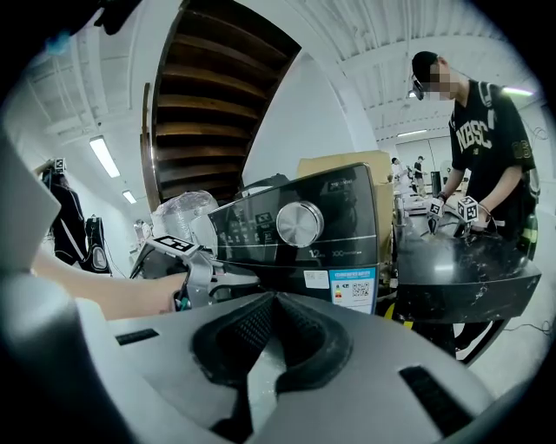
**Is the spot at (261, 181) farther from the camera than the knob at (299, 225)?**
Yes.

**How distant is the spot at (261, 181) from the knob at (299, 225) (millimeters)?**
Approximately 1143 millimeters.

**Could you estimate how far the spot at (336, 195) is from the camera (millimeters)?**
The spot at (336, 195) sits about 156 millimeters away.

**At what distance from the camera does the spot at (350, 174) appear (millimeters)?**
It's roughly 142 millimeters from the lens.

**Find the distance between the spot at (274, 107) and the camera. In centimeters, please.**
123.8 centimeters from the camera.

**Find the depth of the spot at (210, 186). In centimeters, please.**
Estimated at 176.5 centimeters.

